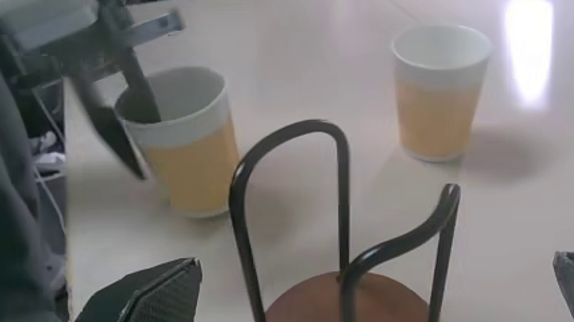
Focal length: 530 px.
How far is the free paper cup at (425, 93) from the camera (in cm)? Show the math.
Physical size ~ 6.0 cm
Edge pixels: (396, 93), (480, 93)
Size in pixels = 480 - 396 = 84 px
Depth = focal length * physical size / size in pixels = 530 * 6.0 / 84 = 37.9 cm
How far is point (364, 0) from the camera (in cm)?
67.2
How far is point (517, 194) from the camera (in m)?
0.386
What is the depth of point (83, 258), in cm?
35.8
